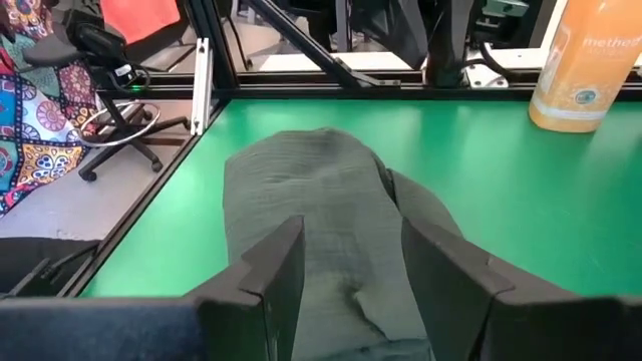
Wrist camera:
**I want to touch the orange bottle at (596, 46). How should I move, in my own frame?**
Right: 277mm, up: 66mm and forward: 268mm

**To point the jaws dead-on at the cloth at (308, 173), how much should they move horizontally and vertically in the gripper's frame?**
Left: 20mm and down: 42mm

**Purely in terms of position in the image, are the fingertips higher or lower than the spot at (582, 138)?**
Lower

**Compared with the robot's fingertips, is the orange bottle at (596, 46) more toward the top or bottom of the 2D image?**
Top

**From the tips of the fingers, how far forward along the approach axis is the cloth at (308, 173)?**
Around 175mm

